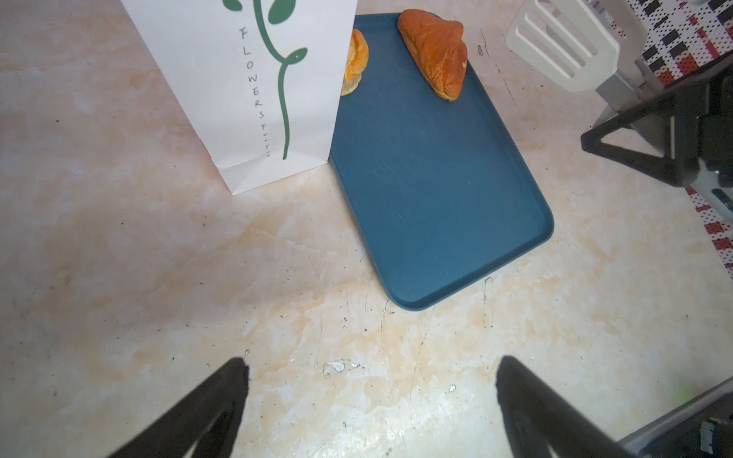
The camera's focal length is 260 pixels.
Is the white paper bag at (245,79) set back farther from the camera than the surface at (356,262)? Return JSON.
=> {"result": false}
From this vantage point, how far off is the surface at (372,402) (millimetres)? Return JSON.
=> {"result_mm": 250}
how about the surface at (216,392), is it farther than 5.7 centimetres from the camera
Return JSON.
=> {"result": true}
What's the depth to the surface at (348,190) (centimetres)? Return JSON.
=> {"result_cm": 30.1}
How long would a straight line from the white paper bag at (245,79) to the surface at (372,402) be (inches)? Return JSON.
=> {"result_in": 10.7}
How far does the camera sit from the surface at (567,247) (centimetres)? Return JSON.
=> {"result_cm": 37.0}
